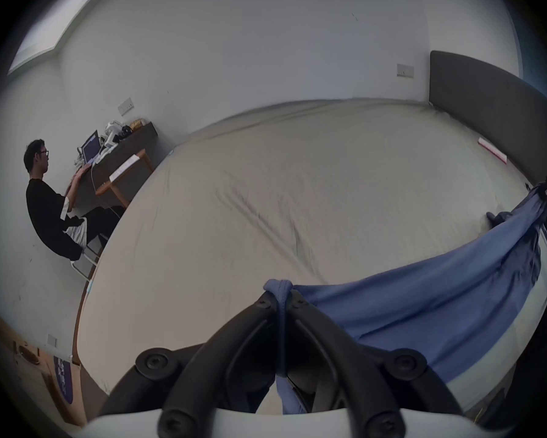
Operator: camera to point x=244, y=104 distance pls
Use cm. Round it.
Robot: 103 cm
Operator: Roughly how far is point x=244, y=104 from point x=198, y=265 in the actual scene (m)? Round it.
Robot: 1.13 m
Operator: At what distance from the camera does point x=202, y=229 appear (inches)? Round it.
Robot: 16 in
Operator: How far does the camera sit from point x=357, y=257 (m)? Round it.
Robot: 0.26 m
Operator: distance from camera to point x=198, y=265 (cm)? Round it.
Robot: 33 cm
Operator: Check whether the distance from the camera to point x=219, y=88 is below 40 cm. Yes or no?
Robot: no
